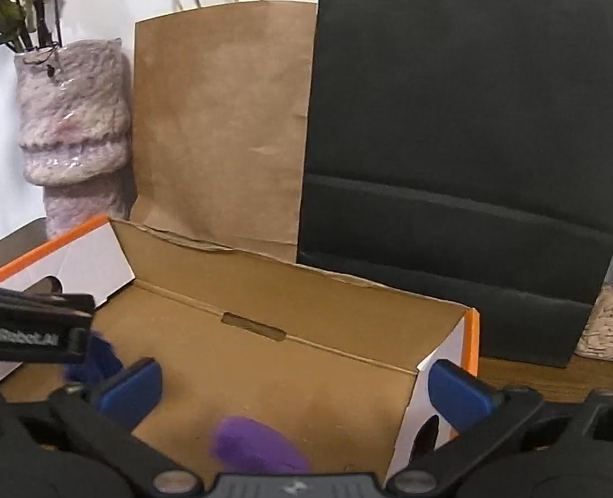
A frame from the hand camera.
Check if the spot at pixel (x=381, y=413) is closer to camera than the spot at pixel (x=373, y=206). yes
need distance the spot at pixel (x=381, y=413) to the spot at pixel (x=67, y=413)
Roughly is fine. 0.22 m
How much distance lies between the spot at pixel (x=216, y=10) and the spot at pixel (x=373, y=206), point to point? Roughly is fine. 0.22 m
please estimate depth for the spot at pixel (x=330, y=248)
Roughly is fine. 0.31 m
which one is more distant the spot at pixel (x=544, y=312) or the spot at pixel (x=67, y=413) the spot at pixel (x=544, y=312)
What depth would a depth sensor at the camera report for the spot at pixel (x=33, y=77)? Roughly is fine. 0.31 m
